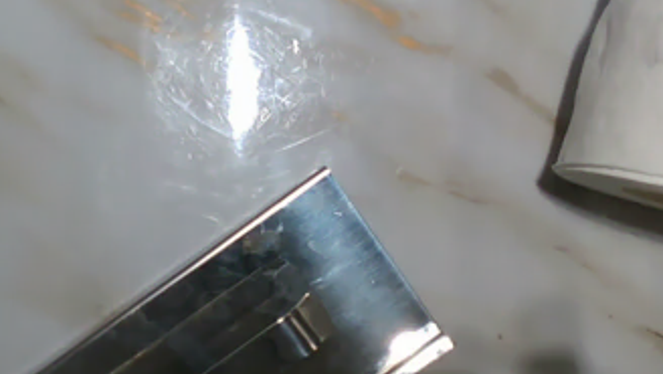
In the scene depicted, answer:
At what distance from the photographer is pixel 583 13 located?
0.440m

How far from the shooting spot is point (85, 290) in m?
0.420

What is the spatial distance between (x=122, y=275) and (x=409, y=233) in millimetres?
136

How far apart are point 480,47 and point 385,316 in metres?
0.133

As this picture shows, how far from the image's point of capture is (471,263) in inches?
17.11

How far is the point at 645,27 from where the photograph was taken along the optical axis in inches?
14.50

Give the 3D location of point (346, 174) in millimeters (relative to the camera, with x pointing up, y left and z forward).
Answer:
(6, -7, 431)

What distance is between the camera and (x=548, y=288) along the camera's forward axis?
43.7 cm

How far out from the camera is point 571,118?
439mm

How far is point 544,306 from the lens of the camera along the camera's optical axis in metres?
0.437

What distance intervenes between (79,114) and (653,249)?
275 millimetres

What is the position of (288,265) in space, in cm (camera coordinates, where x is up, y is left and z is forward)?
(-3.7, 2.0, 42.3)

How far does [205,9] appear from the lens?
16.79 inches

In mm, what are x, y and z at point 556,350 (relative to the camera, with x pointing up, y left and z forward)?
(-77, -105, 437)

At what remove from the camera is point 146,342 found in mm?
416

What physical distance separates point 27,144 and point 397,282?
18.4 cm

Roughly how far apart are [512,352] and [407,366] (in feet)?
0.164

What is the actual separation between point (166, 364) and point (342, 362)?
0.268ft
